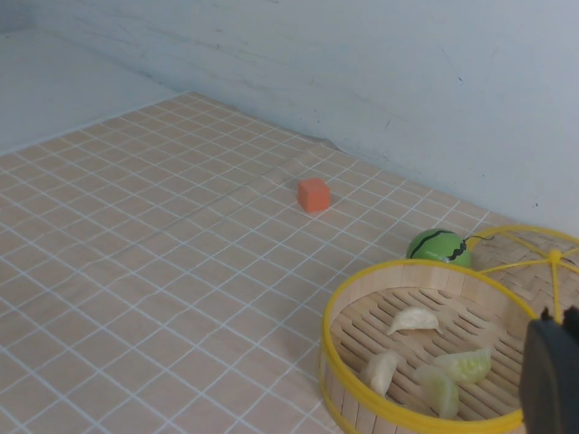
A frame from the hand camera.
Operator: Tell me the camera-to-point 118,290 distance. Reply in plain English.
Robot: It's 26.6 inches away.
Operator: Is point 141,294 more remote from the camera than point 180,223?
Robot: no
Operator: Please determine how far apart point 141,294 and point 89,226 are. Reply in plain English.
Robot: I'd say 6.7 inches.
